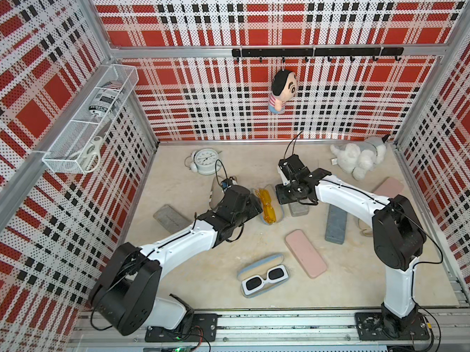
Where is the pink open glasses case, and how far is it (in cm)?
(310, 259), 85.8 cm
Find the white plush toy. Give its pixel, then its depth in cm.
(351, 158), 105.2 cm
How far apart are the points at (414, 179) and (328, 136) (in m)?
0.43
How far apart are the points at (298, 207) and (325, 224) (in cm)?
11.7
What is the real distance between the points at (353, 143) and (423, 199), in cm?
37.9
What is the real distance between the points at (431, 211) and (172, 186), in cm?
106.9
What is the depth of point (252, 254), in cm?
89.3
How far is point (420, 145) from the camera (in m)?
1.13
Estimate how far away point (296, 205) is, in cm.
97.9
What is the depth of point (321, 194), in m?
0.66
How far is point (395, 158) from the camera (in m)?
1.19
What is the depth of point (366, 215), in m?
0.55
